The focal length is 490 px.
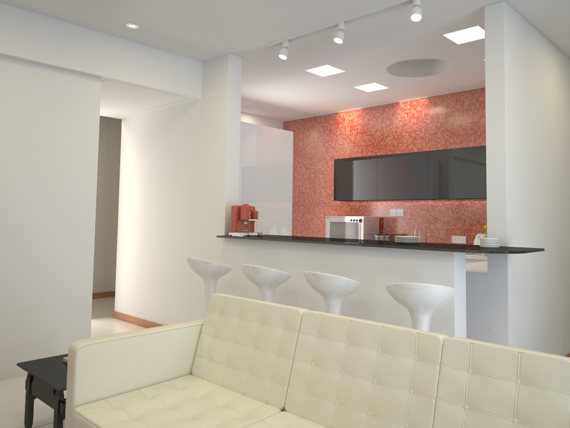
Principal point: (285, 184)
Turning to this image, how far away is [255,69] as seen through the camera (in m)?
5.97

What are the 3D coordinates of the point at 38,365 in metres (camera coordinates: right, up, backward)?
(-1.62, -1.18, -3.23)

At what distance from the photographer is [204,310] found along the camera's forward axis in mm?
5419

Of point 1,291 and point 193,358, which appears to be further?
point 1,291

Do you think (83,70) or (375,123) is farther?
(375,123)

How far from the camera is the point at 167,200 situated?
605cm

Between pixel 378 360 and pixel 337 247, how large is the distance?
202 cm

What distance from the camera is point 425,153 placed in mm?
6715

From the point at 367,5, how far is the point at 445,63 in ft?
7.20

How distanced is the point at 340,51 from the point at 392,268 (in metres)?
2.54

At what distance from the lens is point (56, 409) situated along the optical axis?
2.88 meters

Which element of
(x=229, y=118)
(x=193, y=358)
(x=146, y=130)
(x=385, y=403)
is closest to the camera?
(x=385, y=403)

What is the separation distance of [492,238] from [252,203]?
9.36 ft

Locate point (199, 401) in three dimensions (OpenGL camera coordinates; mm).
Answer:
(-446, -1129, -2570)

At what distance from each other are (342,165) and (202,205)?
285cm

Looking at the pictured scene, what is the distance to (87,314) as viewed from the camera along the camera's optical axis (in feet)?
15.5

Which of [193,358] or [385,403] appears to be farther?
[193,358]

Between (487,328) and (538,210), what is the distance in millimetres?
1242

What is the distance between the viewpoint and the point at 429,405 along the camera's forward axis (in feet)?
6.54

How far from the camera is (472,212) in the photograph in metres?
6.58

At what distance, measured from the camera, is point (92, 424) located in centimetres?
231

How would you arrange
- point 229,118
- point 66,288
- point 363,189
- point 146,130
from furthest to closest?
1. point 363,189
2. point 146,130
3. point 229,118
4. point 66,288

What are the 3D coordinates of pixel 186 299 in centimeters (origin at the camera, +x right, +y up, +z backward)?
(-113, -132, -566)
